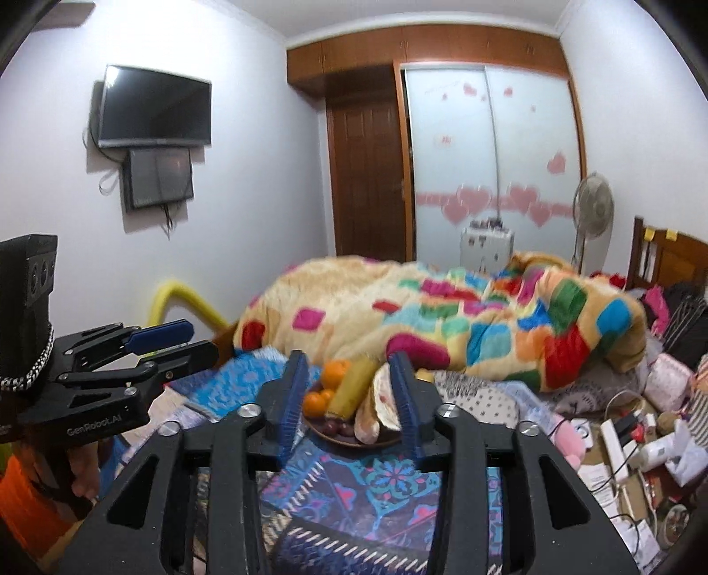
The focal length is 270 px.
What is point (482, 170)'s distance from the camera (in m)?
1.749

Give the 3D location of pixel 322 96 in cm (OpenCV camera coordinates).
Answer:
(-25.3, -211.2, 237.1)

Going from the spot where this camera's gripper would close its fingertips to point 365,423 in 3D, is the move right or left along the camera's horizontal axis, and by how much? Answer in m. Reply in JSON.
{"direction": "right", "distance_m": 0.023}

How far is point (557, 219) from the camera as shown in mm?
1603

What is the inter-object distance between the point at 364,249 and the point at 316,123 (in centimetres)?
152.1

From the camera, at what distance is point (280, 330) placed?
82.0 cm

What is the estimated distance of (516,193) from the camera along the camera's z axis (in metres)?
1.693

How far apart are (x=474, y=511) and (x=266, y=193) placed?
2180mm

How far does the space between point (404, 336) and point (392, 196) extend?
2.307 m

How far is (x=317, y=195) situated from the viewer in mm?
2744

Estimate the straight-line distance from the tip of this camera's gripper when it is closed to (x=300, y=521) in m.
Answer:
0.222

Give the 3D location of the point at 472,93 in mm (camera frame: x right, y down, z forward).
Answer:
(978, -1553, 1535)

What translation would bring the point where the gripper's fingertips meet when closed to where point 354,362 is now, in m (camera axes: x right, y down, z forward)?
(0.010, 0.064, 0.261)

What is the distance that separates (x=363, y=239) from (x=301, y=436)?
2.683 meters

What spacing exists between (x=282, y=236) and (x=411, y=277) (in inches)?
57.39

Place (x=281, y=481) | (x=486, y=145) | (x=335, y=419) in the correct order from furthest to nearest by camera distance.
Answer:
(x=486, y=145) > (x=335, y=419) > (x=281, y=481)

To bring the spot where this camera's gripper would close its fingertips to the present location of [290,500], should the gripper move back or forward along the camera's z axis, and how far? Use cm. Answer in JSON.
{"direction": "forward", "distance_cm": 10.9}

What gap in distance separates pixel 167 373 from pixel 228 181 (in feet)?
5.772

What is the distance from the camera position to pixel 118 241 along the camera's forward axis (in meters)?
0.912

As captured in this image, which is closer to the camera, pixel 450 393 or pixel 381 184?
pixel 450 393

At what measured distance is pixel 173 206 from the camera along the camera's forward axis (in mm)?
1176

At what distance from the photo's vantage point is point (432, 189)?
1965mm

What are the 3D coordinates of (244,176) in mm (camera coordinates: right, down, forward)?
(-711, -811, 1687)

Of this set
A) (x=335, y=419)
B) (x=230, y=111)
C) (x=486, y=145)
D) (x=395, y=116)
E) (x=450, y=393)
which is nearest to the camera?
(x=335, y=419)

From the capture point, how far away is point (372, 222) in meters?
2.804

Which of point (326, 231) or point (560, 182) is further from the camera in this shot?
point (326, 231)

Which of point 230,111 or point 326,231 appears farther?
point 326,231
